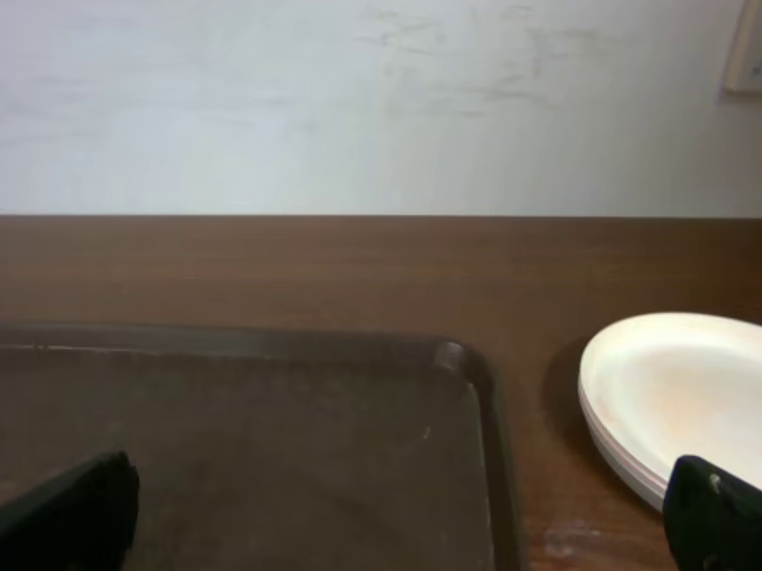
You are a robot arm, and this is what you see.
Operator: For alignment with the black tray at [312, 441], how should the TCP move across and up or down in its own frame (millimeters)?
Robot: left: 51 mm, down: 151 mm
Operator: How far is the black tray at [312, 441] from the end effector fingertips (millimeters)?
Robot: 245 mm
